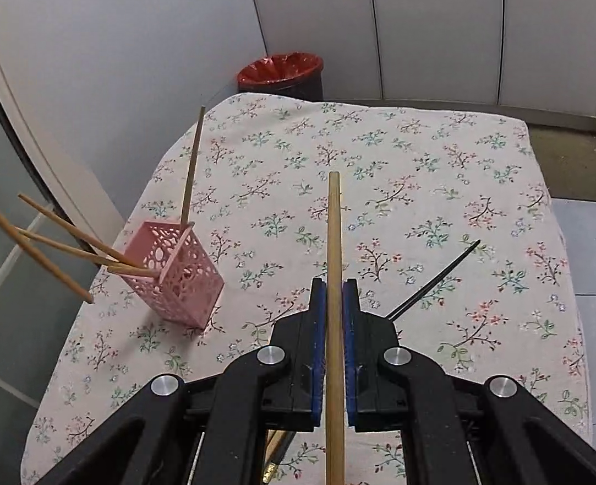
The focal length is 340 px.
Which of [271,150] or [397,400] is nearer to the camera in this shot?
[397,400]

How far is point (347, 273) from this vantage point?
373 mm

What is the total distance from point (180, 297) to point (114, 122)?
46.9 cm

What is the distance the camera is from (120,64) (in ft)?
1.837

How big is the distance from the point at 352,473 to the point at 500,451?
0.241 metres

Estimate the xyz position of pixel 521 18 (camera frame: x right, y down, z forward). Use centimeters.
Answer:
(63.7, -64.0, 66.3)

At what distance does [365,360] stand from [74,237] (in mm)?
500

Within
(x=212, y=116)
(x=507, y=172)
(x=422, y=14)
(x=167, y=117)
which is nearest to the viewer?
(x=507, y=172)

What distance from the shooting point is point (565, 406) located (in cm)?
20.4

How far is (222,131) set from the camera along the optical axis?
1.960 feet

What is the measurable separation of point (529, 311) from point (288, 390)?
1.023 ft

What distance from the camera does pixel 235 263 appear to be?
41.8 centimetres

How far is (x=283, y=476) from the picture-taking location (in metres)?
0.243

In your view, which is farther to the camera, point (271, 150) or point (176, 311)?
point (271, 150)

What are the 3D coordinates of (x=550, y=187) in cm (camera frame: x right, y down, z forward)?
(70.3, -13.8, 75.1)

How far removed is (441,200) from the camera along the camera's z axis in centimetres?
40.3

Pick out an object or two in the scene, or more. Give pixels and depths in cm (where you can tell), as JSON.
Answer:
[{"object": "thin black chopstick", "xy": [457, 261], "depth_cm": 34.2}, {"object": "lighter bamboo chopstick", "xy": [334, 233], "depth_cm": 15.2}, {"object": "table", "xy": [446, 156], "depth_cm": 45.2}, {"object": "pink perforated holder", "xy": [182, 282], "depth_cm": 32.7}, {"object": "red-lined bin", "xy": [279, 73]}]

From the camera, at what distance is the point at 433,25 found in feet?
2.617
